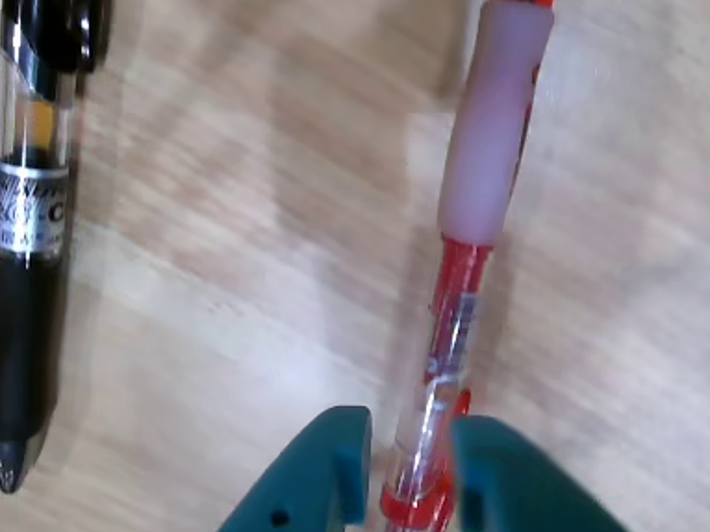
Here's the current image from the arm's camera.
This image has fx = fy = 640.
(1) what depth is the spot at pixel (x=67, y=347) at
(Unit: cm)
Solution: 15.9
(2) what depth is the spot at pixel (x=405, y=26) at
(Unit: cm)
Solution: 13.8
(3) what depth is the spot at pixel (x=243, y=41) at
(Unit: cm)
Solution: 14.1
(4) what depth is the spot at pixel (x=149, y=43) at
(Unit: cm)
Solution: 14.2
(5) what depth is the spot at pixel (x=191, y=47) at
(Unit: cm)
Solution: 14.2
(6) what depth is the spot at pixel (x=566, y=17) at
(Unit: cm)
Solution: 13.7
